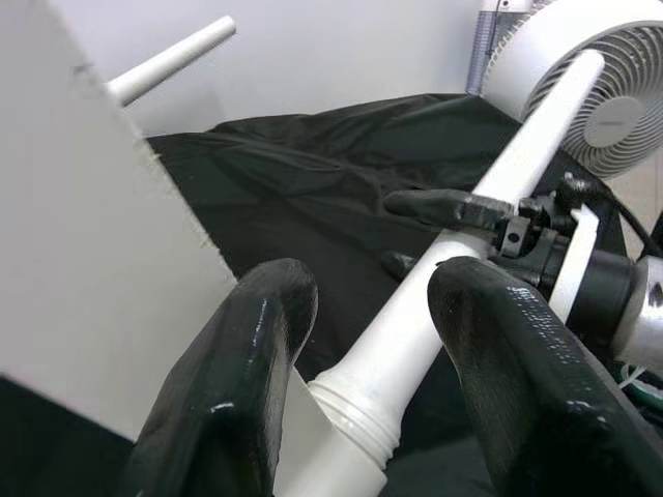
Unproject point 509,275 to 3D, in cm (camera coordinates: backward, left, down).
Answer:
(-8.1, -3.3, 0.6)

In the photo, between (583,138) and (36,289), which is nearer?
(36,289)

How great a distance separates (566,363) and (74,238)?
0.290 feet

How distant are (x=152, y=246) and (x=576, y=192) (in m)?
0.22

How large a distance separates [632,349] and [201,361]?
0.718 feet

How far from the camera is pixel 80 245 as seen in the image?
3.23 inches

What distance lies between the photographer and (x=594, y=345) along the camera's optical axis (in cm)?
22.5

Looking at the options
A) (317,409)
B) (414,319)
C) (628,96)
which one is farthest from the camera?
(628,96)

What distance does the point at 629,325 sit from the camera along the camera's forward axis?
0.667 feet

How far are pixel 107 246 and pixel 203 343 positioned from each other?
35mm

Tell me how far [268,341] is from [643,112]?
765 mm

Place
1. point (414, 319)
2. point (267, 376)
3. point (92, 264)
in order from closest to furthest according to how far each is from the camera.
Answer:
1. point (267, 376)
2. point (92, 264)
3. point (414, 319)

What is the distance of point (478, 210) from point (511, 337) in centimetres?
16.8

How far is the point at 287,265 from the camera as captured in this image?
0.09 metres

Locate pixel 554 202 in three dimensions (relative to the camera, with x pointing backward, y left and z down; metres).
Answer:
(-0.241, -0.126, -0.026)

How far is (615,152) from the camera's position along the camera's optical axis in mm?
677

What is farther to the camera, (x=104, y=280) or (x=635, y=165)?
(x=635, y=165)

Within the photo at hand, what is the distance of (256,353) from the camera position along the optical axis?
0.206 feet

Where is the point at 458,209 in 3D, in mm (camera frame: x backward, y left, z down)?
(-226, -66, -20)

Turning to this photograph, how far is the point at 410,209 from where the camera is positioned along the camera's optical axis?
0.826 ft

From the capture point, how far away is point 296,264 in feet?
0.31

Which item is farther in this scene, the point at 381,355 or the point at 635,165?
the point at 635,165

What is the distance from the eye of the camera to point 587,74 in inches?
14.52
